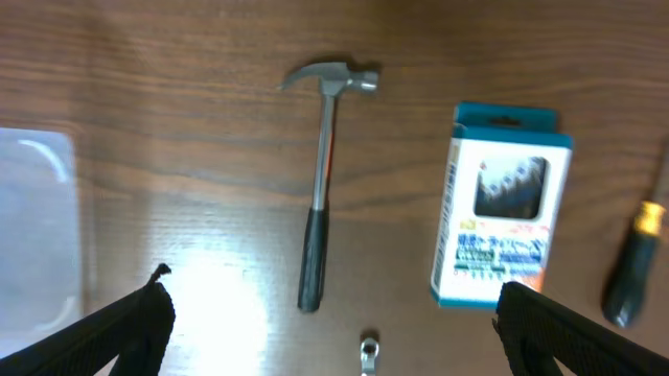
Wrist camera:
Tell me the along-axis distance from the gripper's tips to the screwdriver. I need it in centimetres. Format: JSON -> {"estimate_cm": 13.4}
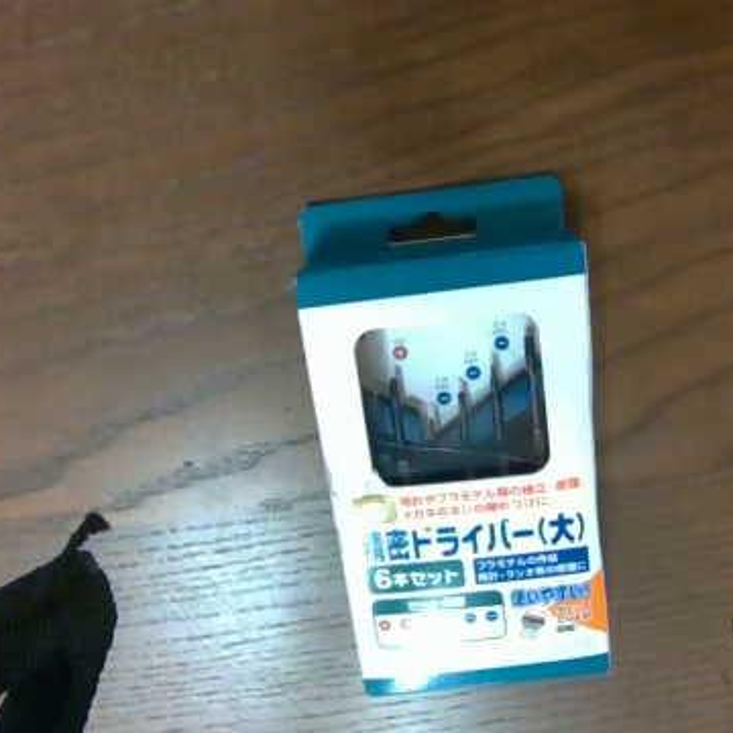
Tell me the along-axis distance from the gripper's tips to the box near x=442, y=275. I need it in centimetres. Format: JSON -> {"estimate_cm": 9.3}
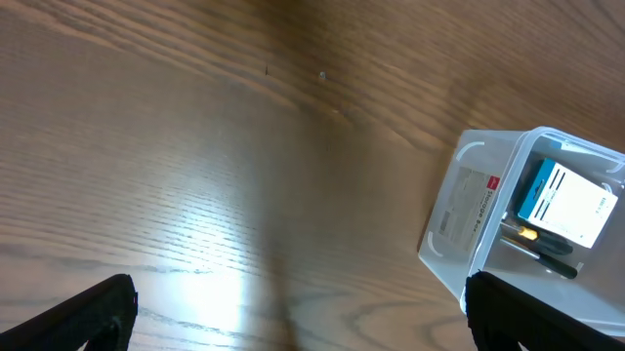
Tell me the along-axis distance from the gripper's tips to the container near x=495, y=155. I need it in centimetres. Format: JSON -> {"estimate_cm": 20.8}
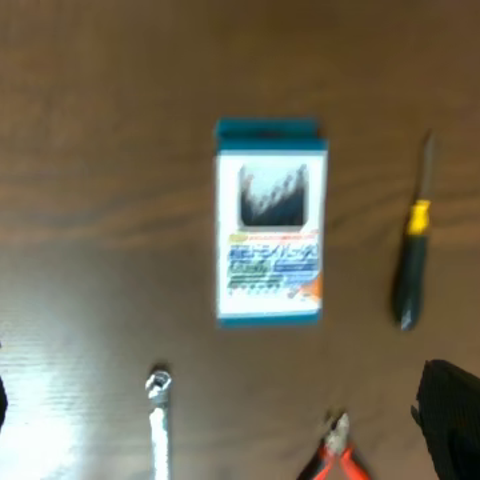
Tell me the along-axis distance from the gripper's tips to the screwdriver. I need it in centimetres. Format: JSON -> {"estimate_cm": 22.7}
